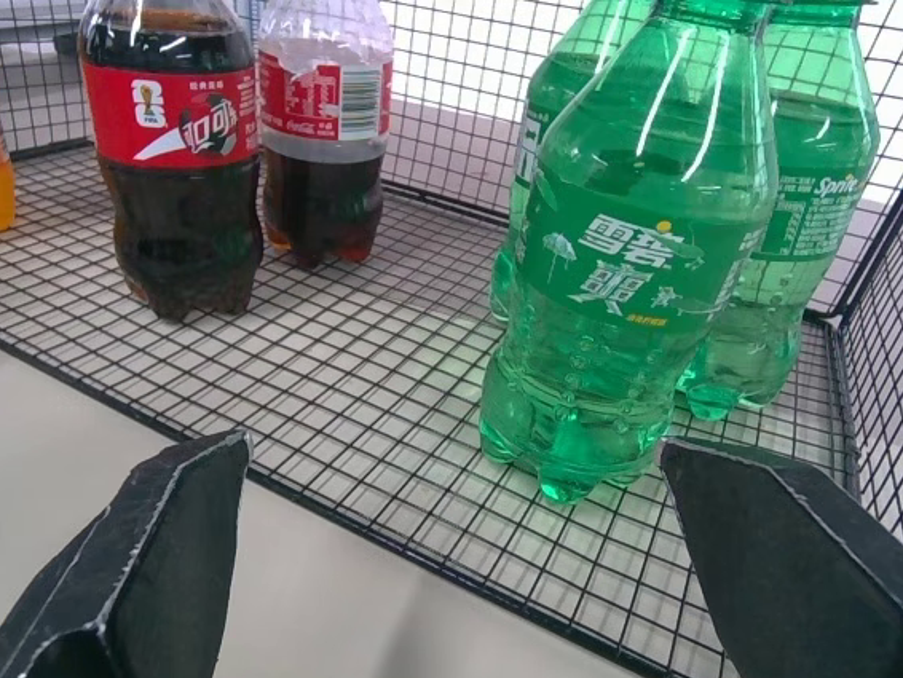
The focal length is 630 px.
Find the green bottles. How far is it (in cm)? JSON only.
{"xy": [623, 271], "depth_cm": 16.8}
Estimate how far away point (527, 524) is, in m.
0.216
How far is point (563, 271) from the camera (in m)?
0.178
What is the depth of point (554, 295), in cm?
18.3
